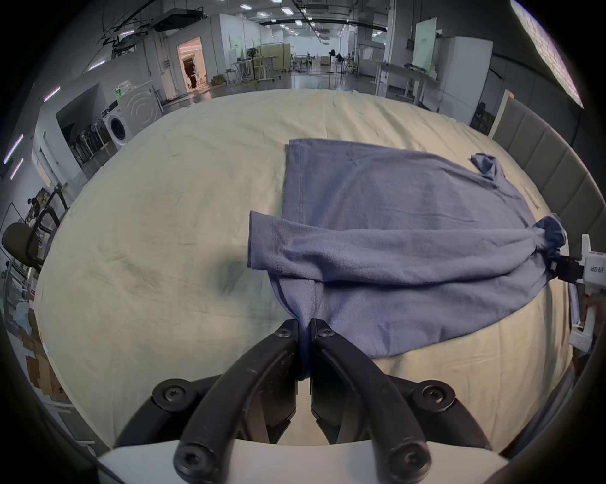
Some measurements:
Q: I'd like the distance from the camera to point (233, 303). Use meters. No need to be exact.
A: approx. 0.14 meters
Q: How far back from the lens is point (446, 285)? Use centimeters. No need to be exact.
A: approx. 14 centimeters
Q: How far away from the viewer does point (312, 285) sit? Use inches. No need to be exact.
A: approx. 5 inches
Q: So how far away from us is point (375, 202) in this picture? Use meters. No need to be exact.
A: approx. 0.19 meters
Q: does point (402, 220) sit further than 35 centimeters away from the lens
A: no
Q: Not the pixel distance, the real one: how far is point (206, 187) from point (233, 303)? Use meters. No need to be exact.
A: approx. 0.17 meters
